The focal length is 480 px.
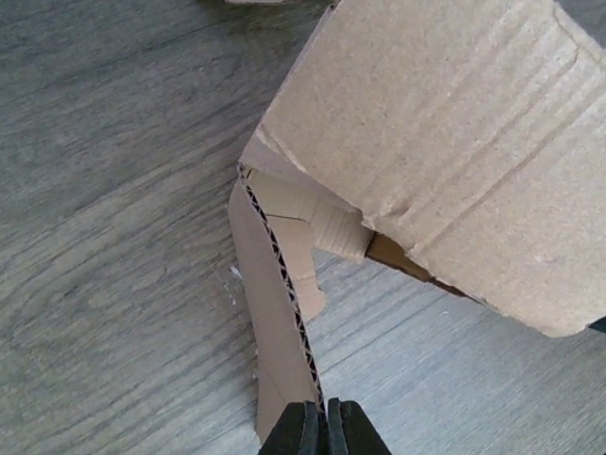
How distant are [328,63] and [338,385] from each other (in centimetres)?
25.3

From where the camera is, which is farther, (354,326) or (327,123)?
(354,326)

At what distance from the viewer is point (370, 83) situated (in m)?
0.093

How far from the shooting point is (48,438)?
10.64 inches

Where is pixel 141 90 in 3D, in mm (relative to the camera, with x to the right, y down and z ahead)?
(-95, -80, 290)

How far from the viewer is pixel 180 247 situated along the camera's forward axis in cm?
29.0

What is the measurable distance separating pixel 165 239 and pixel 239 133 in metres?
0.078

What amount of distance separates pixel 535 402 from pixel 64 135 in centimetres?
35.9

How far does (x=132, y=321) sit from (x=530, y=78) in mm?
256

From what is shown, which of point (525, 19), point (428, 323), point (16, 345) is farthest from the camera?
point (428, 323)

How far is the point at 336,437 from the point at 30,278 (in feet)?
0.830

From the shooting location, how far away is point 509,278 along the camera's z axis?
0.106 meters

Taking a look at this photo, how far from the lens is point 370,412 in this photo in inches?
12.29

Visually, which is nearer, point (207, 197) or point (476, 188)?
point (476, 188)

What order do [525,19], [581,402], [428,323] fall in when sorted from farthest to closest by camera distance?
[581,402] → [428,323] → [525,19]

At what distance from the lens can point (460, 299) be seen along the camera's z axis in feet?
1.077

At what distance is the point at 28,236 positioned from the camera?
10.76 inches

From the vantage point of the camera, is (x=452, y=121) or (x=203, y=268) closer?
(x=452, y=121)

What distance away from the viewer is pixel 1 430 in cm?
26.6

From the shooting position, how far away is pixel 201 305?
0.292m

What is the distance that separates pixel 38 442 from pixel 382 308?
0.715ft

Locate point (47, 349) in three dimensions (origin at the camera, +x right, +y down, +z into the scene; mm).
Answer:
(-144, 69, 273)

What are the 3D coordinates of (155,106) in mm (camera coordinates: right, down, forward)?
(-87, -71, 291)
